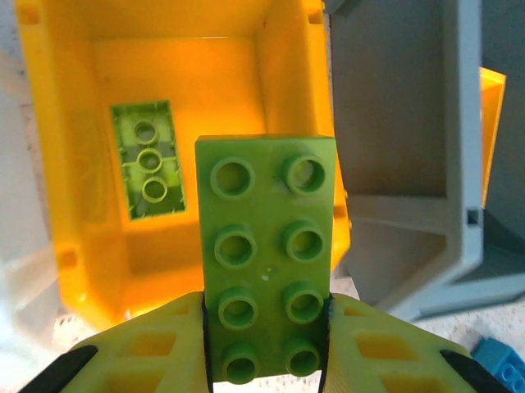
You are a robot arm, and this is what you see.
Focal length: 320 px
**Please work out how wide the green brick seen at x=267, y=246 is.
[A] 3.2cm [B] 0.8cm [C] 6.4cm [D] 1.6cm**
A

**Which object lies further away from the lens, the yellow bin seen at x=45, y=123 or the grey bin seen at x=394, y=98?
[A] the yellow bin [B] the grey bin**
B

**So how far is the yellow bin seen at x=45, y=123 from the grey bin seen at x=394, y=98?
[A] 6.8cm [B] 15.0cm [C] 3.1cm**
B

